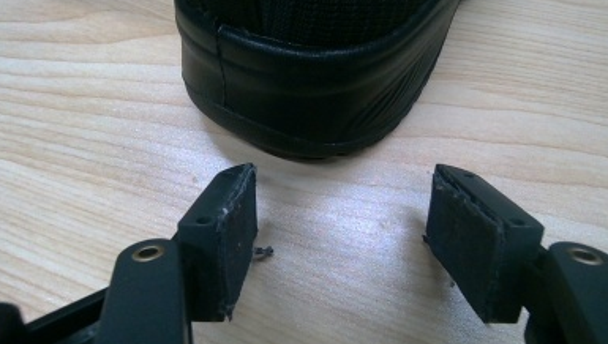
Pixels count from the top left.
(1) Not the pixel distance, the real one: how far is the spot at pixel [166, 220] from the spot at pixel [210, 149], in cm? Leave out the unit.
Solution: 2.9
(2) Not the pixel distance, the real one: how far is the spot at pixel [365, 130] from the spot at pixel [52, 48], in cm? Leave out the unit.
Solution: 14.3
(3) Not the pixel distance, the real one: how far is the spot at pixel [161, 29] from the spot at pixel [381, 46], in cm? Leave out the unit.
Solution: 11.4
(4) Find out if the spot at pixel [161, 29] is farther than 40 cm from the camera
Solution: No
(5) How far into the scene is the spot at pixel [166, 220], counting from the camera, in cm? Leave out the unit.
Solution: 11.1
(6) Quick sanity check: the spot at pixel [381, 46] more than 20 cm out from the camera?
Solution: No
